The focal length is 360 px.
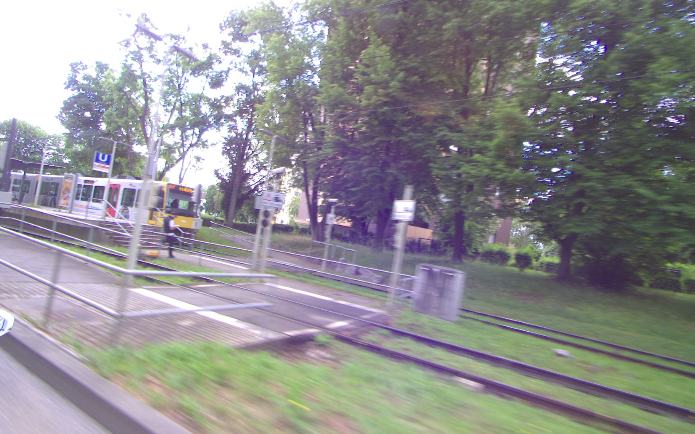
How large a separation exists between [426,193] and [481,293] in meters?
8.05

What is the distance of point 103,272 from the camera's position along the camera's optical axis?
8.39 metres

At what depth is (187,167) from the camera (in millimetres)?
35255

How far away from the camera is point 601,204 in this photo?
13255 mm

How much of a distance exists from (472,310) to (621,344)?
13.7ft

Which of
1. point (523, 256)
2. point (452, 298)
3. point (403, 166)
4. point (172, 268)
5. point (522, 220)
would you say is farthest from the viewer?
point (523, 256)

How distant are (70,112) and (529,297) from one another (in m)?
43.9

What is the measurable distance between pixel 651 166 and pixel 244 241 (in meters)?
22.1

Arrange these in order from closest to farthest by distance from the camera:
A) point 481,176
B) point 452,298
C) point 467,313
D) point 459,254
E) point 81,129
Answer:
1. point 452,298
2. point 467,313
3. point 481,176
4. point 459,254
5. point 81,129

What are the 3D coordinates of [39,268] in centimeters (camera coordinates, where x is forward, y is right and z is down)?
(749, -649, 85)

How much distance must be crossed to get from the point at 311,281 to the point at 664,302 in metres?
15.9

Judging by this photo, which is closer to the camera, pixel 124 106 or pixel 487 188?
pixel 487 188

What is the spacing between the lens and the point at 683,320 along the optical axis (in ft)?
41.7

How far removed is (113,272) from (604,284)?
21195mm

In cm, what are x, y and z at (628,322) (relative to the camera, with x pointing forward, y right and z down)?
(1208, 945, 311)

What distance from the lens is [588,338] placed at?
391 inches

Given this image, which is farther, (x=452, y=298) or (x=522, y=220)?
(x=522, y=220)

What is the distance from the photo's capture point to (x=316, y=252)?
72.4 feet

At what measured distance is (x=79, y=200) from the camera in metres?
25.4

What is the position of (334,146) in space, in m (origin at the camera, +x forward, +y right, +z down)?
(18.16, -0.75, -3.94)

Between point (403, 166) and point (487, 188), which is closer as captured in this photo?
point (487, 188)

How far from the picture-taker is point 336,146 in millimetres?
18447

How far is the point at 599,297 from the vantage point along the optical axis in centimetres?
1426
